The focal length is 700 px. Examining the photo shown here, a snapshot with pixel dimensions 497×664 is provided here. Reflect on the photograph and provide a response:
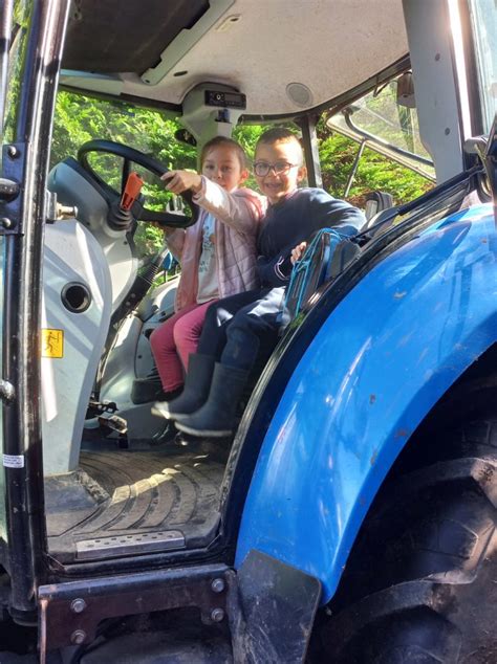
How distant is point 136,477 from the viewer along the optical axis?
6.89 ft

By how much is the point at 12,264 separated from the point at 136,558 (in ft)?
2.15

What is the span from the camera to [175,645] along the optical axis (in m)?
1.48

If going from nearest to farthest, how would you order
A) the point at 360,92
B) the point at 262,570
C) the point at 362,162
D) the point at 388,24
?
the point at 262,570
the point at 388,24
the point at 360,92
the point at 362,162

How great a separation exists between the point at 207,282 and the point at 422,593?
5.74 ft

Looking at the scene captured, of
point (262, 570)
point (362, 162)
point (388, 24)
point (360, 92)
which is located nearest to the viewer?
point (262, 570)

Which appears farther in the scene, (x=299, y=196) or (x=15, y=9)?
(x=299, y=196)

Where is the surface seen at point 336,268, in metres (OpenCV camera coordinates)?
(0.20, -0.15, 1.63)

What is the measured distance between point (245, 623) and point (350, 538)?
12.1 inches

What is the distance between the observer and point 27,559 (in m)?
1.38

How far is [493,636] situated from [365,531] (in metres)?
0.32

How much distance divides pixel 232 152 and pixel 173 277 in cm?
91

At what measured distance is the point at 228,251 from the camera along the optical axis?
282cm

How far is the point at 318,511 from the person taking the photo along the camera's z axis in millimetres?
1361

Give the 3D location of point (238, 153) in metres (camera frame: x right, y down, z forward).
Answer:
(-0.04, -0.78, 3.08)

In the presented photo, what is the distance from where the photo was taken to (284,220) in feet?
8.74

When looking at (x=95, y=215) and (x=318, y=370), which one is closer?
(x=318, y=370)

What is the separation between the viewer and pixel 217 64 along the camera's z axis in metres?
2.96

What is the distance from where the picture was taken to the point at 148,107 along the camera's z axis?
3.32m

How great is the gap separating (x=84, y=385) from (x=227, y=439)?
485 millimetres

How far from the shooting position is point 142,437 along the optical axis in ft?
9.20

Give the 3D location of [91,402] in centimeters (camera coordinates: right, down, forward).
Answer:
(-60, 27, 272)

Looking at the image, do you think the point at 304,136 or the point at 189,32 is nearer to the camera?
the point at 189,32
